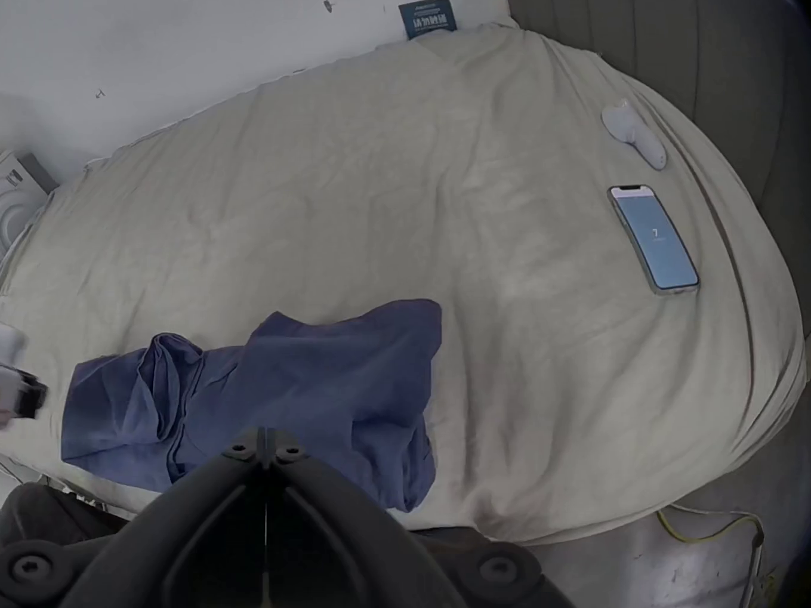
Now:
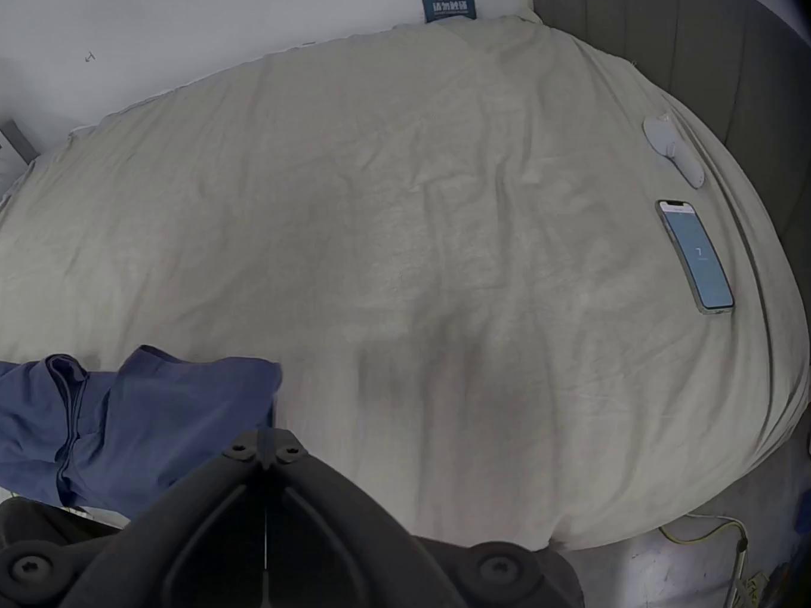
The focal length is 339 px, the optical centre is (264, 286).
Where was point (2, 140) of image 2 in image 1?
[23, 173]
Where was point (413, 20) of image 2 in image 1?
[395, 39]
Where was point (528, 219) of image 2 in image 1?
[462, 220]
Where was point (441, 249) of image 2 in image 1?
[376, 254]
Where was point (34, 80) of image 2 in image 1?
[49, 116]
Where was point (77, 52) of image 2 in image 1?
[87, 89]
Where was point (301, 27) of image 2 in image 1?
[290, 56]
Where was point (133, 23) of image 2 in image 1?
[137, 61]
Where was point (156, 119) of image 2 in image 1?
[159, 151]
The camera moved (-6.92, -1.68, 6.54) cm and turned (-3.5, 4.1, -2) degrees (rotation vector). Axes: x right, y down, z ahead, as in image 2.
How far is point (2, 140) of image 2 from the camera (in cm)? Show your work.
Match in image 1: (23, 173)
Lens distortion: too large to triangulate
Estimated depth ≈ 119.5 cm
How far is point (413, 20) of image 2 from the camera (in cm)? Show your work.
Match in image 1: (395, 39)
Lens distortion: too large to triangulate
Estimated depth ≈ 78.8 cm
